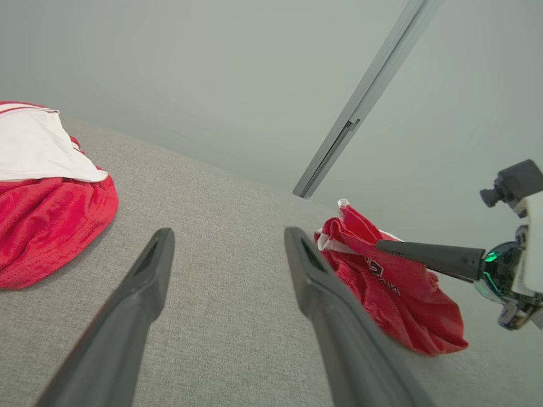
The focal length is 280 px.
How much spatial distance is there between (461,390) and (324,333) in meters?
0.346

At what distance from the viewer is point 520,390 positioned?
14.29 inches

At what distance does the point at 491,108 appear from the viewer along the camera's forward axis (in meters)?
0.778

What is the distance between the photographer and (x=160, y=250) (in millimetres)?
88

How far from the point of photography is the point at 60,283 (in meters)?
0.189

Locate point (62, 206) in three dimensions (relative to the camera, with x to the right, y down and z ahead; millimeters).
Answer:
(-175, 3, 212)

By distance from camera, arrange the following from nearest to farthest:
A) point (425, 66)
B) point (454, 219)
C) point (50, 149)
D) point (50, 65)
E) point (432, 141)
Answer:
point (50, 149) < point (50, 65) < point (425, 66) < point (432, 141) < point (454, 219)

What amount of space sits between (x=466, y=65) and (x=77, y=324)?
90.9 cm

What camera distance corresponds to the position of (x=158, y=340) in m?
0.196

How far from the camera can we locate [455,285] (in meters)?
0.518

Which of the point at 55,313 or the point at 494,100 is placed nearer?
the point at 55,313

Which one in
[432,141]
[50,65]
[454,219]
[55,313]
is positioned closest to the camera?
[55,313]

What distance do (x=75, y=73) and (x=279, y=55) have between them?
0.482 meters

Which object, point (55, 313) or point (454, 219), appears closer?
point (55, 313)

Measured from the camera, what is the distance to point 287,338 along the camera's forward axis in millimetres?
252

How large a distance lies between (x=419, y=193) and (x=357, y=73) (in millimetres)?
440

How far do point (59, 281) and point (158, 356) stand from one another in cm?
9.4

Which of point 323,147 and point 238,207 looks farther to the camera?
point 323,147

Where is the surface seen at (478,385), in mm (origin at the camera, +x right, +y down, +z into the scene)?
(229, 202, 330)

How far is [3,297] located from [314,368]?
0.799 feet

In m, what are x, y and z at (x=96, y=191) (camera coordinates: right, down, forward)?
(-0.175, -0.012, 0.258)

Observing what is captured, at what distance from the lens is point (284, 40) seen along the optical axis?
621 millimetres

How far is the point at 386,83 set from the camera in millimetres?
717
